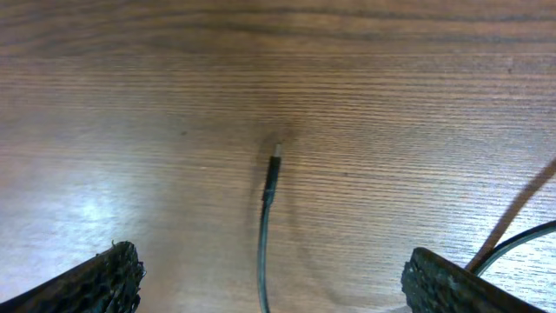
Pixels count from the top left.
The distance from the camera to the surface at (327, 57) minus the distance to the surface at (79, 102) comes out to -3 cm.
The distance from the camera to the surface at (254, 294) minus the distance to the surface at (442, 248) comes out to 3 cm.
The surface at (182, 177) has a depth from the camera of 17 cm.
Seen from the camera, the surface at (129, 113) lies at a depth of 17 cm.
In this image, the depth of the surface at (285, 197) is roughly 17 cm.
